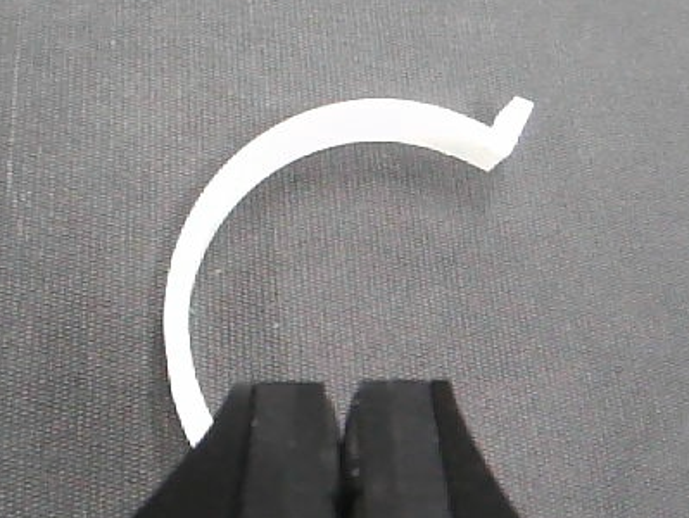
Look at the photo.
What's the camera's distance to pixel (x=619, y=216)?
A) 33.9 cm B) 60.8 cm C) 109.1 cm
A
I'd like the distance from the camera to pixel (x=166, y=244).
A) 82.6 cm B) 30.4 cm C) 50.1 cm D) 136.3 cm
B
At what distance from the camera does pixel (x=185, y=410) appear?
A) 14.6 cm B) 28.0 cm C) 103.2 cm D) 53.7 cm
B
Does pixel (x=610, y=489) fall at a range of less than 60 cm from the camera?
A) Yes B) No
A
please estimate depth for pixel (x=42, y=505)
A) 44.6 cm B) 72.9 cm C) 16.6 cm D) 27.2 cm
D
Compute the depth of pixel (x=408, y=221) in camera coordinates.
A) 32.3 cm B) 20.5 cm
A
